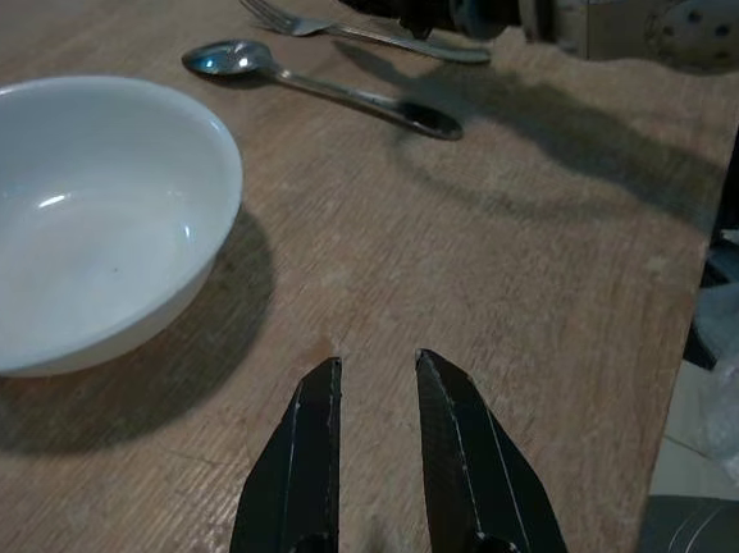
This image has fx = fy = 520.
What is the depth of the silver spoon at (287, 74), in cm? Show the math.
Actual size ~ 16.2 cm
Opposite edges: (195, 49), (453, 119)
Apparent size = sqrt((453 - 195)**2 + (119 - 49)**2) = 267 px
Depth = focal length * actual size / apparent size = 520 * 16.2 / 267 = 31.6 cm
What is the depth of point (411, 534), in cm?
16.7
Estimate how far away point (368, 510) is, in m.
0.17
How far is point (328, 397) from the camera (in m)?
0.09
